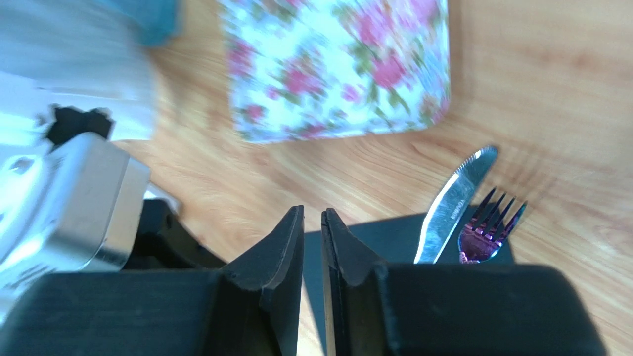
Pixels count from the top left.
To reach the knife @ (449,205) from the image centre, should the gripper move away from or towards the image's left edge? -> away from
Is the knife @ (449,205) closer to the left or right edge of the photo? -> right
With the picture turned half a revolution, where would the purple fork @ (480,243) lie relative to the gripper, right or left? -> left
